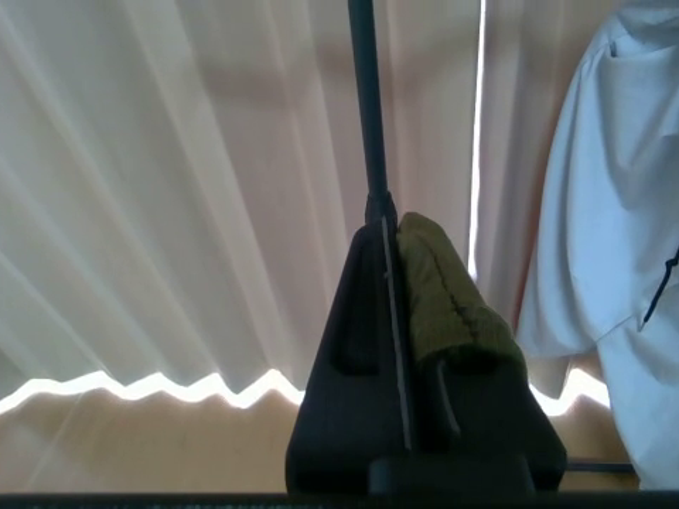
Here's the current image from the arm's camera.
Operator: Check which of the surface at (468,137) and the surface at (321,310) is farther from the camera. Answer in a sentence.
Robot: Checking the surface at (468,137) against the surface at (321,310), the farther from the camera turns out to be the surface at (321,310).
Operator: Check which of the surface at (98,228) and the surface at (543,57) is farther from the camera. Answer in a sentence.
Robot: Checking the surface at (98,228) against the surface at (543,57), the farther from the camera turns out to be the surface at (98,228).
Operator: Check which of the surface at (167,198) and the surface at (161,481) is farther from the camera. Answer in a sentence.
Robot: Checking the surface at (167,198) against the surface at (161,481), the farther from the camera turns out to be the surface at (161,481).
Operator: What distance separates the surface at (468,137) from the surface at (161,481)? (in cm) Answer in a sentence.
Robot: From the surface at (468,137) to the surface at (161,481) it is 104.1 centimeters.
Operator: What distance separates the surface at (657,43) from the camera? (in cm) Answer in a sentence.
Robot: The surface at (657,43) has a depth from the camera of 46.3 centimeters.
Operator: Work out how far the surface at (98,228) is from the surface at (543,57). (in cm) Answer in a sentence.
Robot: The surface at (543,57) lies at a distance from the surface at (98,228) of about 80.2 centimeters.
